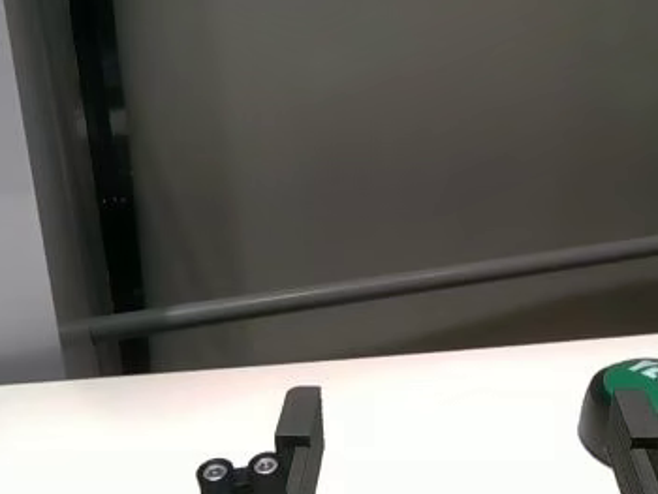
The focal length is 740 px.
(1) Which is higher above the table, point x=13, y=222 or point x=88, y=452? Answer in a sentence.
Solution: The one that's higher is point x=13, y=222.
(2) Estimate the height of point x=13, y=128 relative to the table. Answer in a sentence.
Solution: Point x=13, y=128 is 16.3 cm above the table.
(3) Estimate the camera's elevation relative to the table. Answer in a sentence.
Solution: The lens's height over the table is 23.3 cm.
